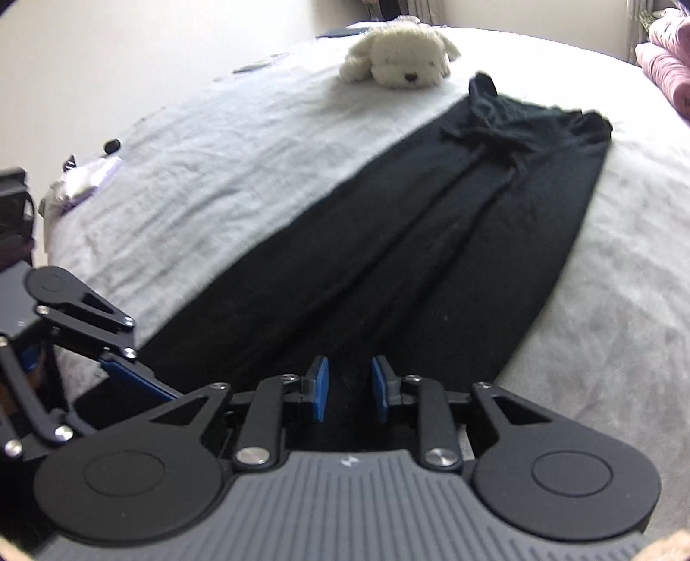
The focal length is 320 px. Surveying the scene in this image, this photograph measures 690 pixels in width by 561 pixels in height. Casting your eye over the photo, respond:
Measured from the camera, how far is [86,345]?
0.131 m

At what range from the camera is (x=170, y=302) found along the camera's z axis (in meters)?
0.225

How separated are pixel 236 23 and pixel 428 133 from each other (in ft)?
6.210

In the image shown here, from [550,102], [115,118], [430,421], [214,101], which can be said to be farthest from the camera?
[115,118]

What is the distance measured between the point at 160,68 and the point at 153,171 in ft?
4.554

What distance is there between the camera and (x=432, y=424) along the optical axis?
69 mm

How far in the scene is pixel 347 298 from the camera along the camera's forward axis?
0.189m

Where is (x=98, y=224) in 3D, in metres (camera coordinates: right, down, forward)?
(-0.371, -0.093, 0.369)

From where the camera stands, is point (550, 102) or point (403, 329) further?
point (550, 102)

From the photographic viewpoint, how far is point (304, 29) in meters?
1.689

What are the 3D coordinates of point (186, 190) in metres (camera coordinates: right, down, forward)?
(-0.196, -0.117, 0.346)

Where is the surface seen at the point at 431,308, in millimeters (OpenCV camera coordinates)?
(46, 12, 171)

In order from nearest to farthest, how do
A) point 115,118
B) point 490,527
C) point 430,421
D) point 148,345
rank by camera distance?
point 490,527 → point 430,421 → point 148,345 → point 115,118

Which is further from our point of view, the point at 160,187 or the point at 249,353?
the point at 160,187

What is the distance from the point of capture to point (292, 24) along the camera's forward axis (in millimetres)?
1606

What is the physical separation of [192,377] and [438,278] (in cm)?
15.7

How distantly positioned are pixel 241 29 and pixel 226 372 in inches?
82.34

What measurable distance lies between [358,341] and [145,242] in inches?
10.39

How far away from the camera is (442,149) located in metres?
0.287

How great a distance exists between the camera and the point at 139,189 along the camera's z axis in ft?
1.329

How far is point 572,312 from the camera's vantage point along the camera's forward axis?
0.152m

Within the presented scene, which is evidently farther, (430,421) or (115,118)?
(115,118)

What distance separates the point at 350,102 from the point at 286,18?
1914 mm
